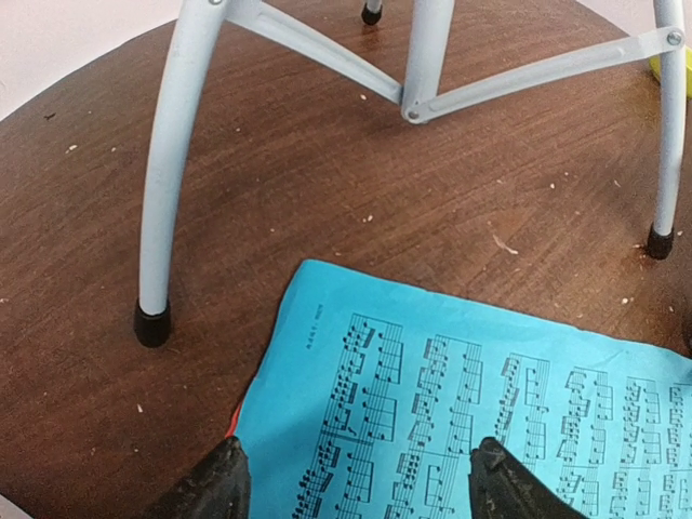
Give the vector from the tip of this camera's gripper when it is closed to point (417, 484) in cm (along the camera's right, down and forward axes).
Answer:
(2.6, 4.1, 4.6)

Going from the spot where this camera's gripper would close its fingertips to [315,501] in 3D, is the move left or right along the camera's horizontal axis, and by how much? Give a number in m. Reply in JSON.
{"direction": "left", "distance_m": 0.018}

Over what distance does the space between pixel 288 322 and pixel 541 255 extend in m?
0.147

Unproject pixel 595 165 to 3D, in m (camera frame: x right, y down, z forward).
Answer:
(0.185, -0.080, 0.231)

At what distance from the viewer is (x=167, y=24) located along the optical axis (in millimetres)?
336

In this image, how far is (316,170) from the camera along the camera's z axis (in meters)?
0.219

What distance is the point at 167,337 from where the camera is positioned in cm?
16.3

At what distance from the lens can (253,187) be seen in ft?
0.697

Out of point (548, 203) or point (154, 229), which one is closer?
point (154, 229)

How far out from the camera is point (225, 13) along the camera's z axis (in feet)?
0.255

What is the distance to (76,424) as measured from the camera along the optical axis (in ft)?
0.474

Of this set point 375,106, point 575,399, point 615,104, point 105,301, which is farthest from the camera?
point 615,104

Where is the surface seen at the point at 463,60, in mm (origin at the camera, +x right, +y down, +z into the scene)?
(99, -192, 286)

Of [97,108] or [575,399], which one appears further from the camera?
[97,108]

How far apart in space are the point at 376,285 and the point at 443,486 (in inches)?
3.99

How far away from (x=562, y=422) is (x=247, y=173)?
229 mm

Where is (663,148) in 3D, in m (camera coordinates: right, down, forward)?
(0.164, -0.064, 0.138)

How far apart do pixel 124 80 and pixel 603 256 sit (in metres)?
0.436

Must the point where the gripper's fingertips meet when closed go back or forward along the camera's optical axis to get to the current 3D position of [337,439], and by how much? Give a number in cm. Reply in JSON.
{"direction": "forward", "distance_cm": 5.5}

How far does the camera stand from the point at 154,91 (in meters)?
0.266

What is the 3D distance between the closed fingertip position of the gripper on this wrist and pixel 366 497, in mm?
62

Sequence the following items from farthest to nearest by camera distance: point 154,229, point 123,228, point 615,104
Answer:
point 615,104
point 123,228
point 154,229

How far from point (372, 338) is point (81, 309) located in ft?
0.562

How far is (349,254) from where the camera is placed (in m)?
0.192

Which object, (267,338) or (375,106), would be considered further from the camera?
(375,106)

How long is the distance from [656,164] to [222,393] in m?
0.375

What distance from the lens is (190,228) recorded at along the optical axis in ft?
0.653
